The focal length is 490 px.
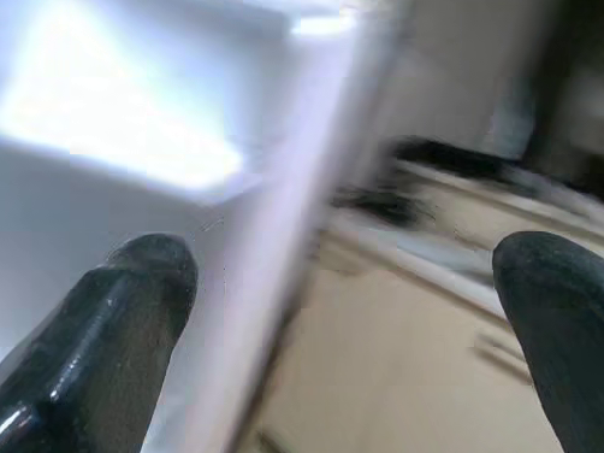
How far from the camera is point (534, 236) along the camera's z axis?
9.4cm

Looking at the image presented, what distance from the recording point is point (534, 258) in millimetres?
88

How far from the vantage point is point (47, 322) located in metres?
0.065

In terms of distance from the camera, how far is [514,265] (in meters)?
0.093

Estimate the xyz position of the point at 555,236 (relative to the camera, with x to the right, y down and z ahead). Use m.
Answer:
(0.048, 0.002, 0.092)

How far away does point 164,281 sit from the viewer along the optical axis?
0.268 ft

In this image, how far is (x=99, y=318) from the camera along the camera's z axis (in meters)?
0.066

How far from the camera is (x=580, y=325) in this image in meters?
0.073

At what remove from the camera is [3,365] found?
0.060 metres

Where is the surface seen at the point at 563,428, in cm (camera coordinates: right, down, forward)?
(4.1, 3.2, 7.8)

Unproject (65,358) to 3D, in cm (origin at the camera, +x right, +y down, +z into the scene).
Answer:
(-2.8, 1.6, 6.0)

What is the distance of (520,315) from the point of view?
91 mm
